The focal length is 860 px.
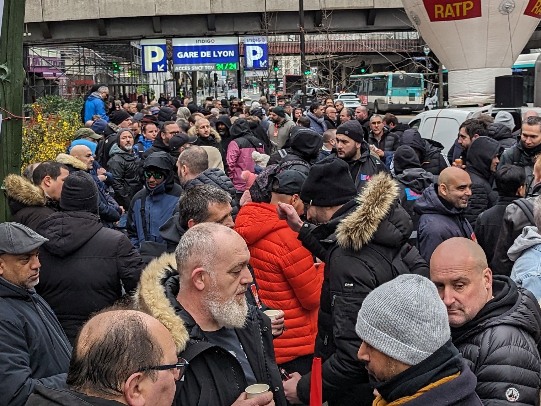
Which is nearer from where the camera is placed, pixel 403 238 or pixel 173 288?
pixel 173 288

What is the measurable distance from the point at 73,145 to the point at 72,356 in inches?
266

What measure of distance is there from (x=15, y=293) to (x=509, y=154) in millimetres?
6094

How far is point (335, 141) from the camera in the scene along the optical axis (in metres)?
8.89

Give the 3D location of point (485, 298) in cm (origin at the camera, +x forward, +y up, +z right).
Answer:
(331, -37, 83)

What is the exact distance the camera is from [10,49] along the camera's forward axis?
531cm

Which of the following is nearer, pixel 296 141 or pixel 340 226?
pixel 340 226

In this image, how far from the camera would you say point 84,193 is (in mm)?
4934

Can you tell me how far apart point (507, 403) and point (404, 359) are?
2.18 feet

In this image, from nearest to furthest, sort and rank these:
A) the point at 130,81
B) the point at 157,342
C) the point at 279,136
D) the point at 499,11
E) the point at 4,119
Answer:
the point at 157,342
the point at 4,119
the point at 279,136
the point at 499,11
the point at 130,81

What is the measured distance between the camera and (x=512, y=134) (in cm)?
1154

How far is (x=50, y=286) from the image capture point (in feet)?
15.2

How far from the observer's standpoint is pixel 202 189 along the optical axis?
485 centimetres

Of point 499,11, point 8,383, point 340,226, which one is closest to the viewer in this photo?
point 8,383

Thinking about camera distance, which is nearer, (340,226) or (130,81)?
(340,226)

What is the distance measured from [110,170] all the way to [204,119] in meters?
2.88

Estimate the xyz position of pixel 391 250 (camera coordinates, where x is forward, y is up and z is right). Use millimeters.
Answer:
(4423, -240, 621)

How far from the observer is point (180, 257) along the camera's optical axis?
3.28 metres

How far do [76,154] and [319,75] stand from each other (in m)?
44.2

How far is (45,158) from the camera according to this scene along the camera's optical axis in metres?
13.0

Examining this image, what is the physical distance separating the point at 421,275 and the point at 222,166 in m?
6.13

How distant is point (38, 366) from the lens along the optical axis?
3539mm

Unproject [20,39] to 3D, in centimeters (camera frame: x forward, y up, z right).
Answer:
(534, 102, -156)
